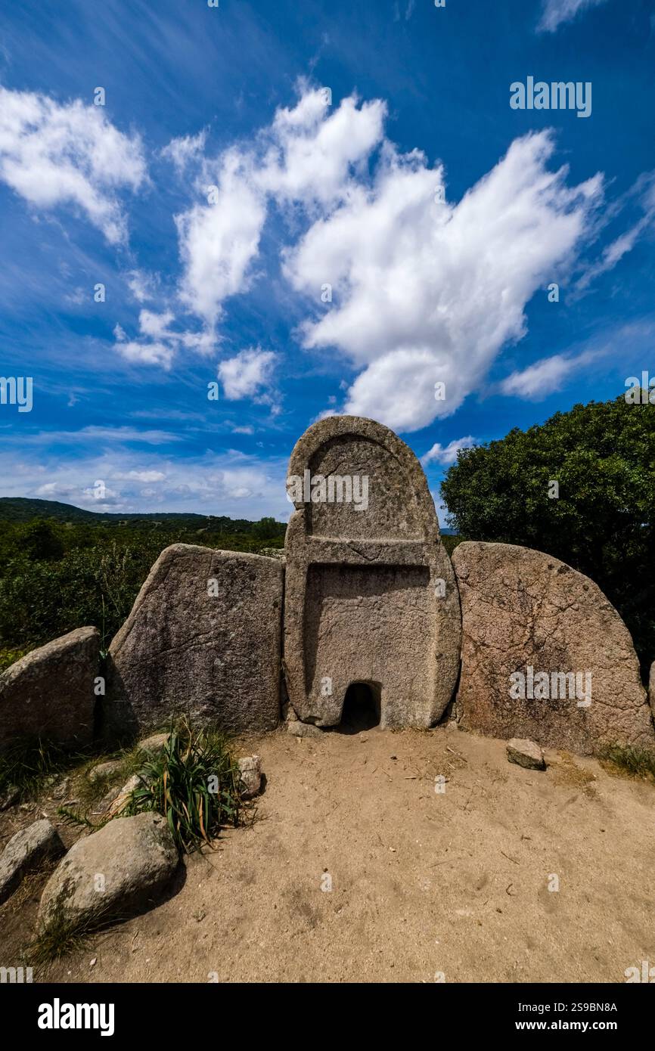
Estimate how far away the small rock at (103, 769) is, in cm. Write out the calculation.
Edges: (88, 776), (124, 765)
Actual span ≈ 38.5 cm
Apparent span = √((124 − 88)² + (776 − 765)²) = 38 px
Focal length ≈ 420 px
Depth = focal length × actual span ÷ apparent span = 420 × 38.5 ÷ 38 = 425.5 cm
